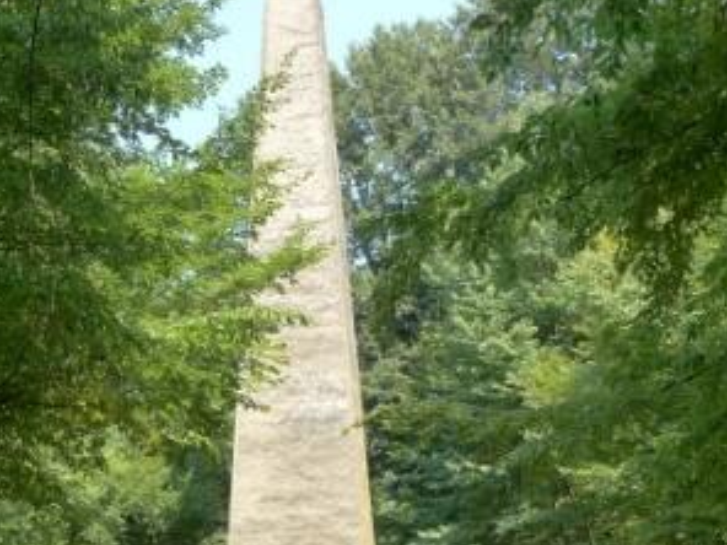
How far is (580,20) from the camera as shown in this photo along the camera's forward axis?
3.46 meters

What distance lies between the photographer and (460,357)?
21.0 m

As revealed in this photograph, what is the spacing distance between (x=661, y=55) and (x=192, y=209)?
3.00 metres

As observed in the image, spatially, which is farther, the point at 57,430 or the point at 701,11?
the point at 57,430

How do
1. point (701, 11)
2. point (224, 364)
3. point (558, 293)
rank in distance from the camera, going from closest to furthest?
point (701, 11)
point (224, 364)
point (558, 293)

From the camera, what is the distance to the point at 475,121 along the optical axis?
35258 mm

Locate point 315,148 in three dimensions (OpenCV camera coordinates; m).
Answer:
(-0.60, -1.55, 13.51)

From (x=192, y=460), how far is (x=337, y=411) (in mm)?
13293

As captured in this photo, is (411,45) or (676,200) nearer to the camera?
(676,200)

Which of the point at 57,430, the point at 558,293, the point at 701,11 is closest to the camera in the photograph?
the point at 701,11

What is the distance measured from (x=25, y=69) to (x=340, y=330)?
30.1 ft

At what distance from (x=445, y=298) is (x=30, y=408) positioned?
21.5m

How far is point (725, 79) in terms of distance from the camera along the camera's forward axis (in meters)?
3.20

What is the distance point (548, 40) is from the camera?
3.66 meters

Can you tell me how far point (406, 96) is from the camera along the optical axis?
36871 mm

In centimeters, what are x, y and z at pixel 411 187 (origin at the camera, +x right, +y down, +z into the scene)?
(18, -33, 418)

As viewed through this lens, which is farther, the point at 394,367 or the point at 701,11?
the point at 394,367

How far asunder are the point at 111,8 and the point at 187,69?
1.68 m

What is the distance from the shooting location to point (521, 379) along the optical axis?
55.3 ft

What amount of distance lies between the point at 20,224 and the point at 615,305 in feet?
39.5

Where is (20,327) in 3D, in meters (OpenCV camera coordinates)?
(-1.34, 0.22, 4.17)

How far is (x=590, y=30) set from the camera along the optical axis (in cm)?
350

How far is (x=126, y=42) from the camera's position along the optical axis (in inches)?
181
